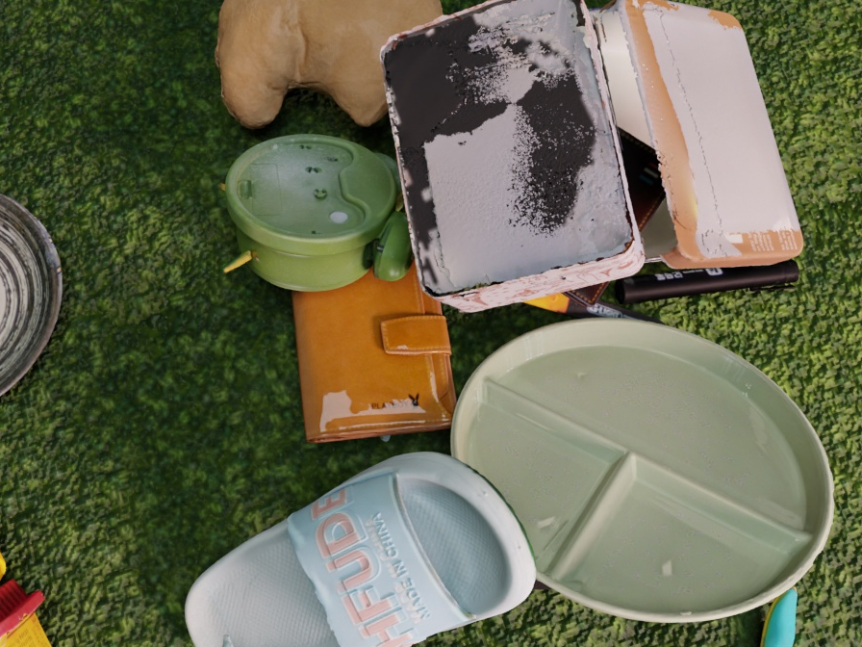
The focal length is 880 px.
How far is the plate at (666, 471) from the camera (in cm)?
56.2
